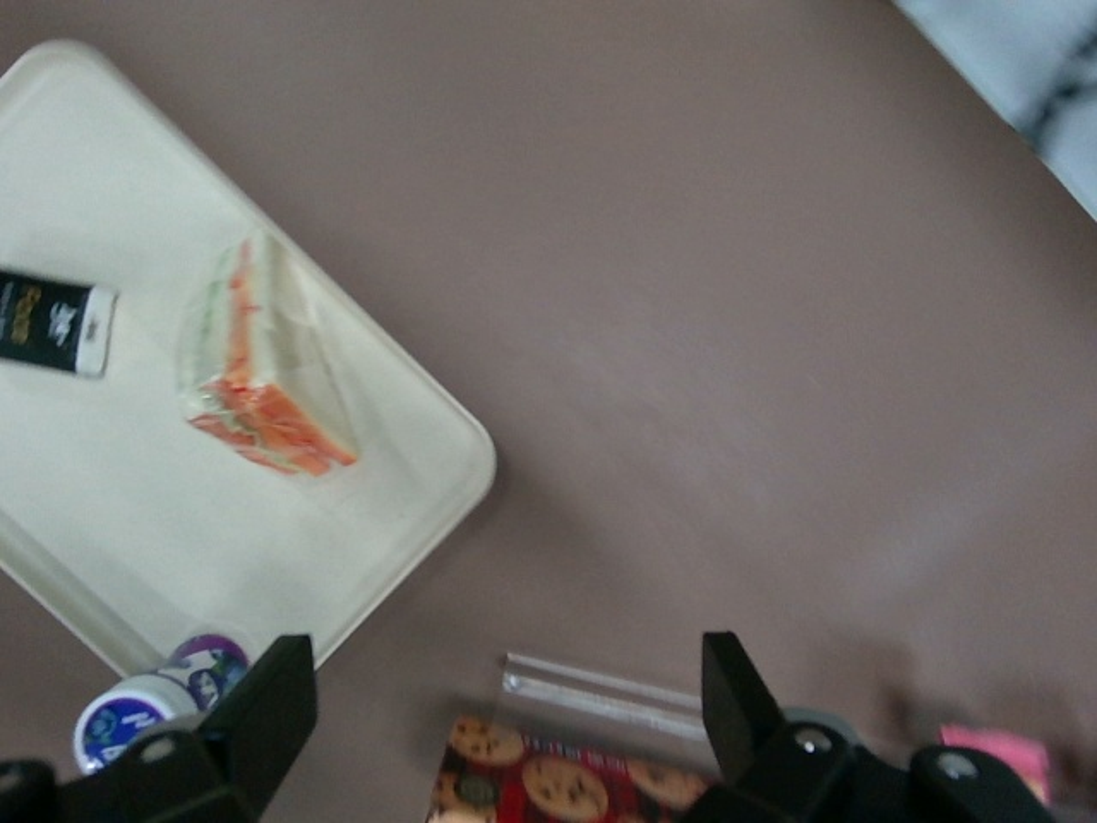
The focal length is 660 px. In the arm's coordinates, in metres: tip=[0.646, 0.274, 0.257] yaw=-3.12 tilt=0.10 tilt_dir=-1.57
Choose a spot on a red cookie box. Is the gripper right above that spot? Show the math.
Red cookie box: at (566, 787)
Spot straight below the gripper: (542, 486)
Error right in the picture ≈ 0.012 m
Error up in the picture ≈ -0.156 m
Picture right, in the arm's axes = (cos(yaw), sin(yaw)) = (cos(-3.12), sin(-3.12)) = (-1.000, -0.022)
Picture up, in the arm's axes = (-sin(yaw), cos(yaw)) = (0.022, -1.000)
Move = error right · picture right + error up · picture up = 0.012 · (-1.000, -0.022) + (-0.156) · (0.022, -1.000) = (-0.015, 0.156) m
Goal = tip + move = (0.646, 0.274) + (-0.015, 0.156) = (0.631, 0.430) m
Length of the move = √((-0.015)² + 0.156²) = 0.157 m
Lined up (within 0.02 m)? 0.157 ≥ 0.02, so no
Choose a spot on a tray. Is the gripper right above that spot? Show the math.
Tray: at (103, 498)
Spot straight below the gripper: (542, 486)
Error right in the picture ≈ -0.276 m
Error up in the picture ≈ -0.002 m
Picture right, in the arm's axes = (cos(yaw), sin(yaw)) = (cos(-3.12), sin(-3.12)) = (-1.000, -0.022)
Picture up, in the arm's axes = (-sin(yaw), cos(yaw)) = (0.022, -1.000)
Move = error right · picture right + error up · picture up = -0.276 · (-1.000, -0.022) + (-0.002) · (0.022, -1.000) = (0.276, 0.008) m
Goal = tip + move = (0.646, 0.274) + (0.276, 0.008) = (0.922, 0.282) m
Length of the move = √(0.276² + 0.008²) = 0.276 m
Lined up (within 0.02 m)? 0.276 ≥ 0.02, so no
